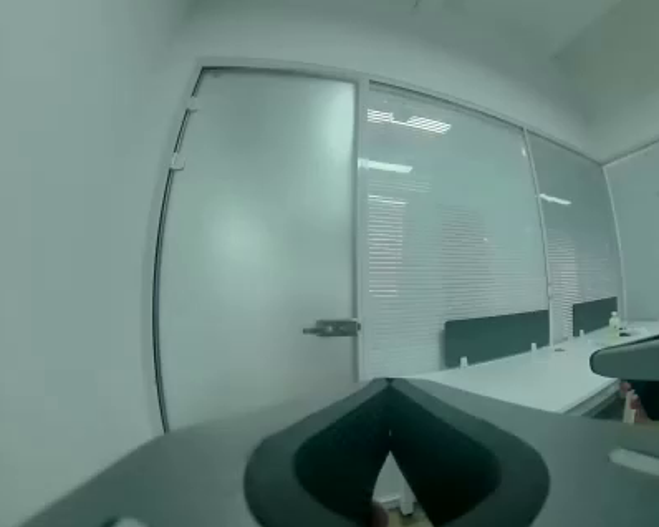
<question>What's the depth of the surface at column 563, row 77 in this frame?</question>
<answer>Somewhere near 57 inches.</answer>
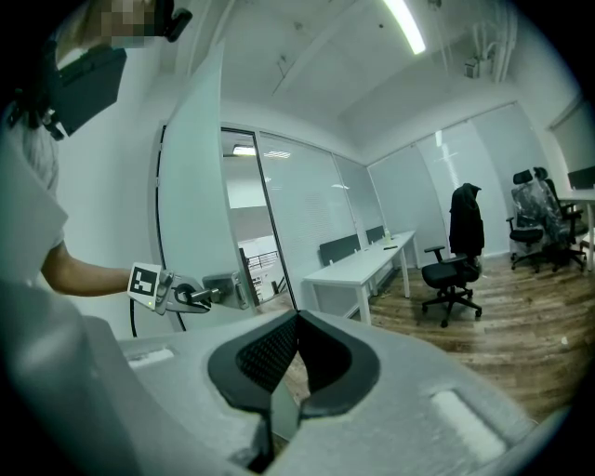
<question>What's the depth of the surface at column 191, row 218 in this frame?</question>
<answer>Somewhere near 32 inches.</answer>
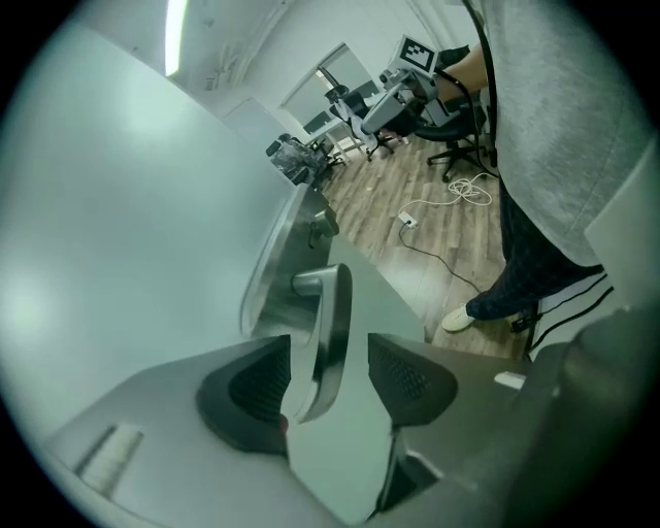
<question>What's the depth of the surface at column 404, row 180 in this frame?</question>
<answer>Somewhere near 56 inches.</answer>
